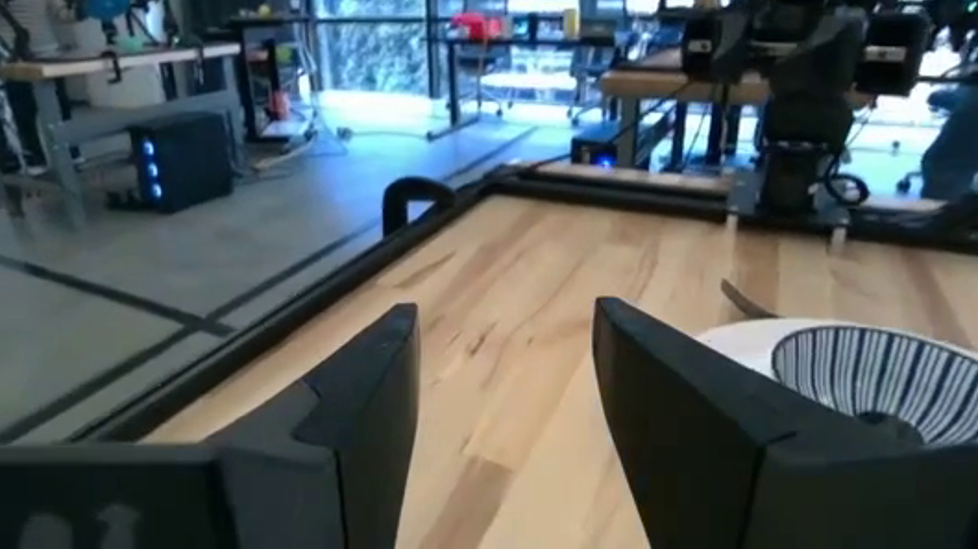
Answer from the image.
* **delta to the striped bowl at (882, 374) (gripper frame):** Right by 249 millimeters, down by 150 millimeters and forward by 207 millimeters.
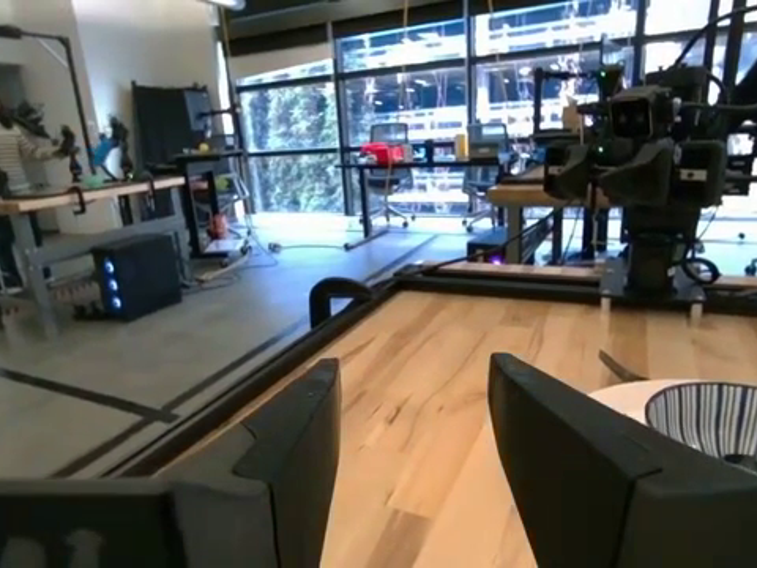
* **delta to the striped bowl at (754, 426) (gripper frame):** Right by 260 millimeters, down by 153 millimeters and forward by 202 millimeters.
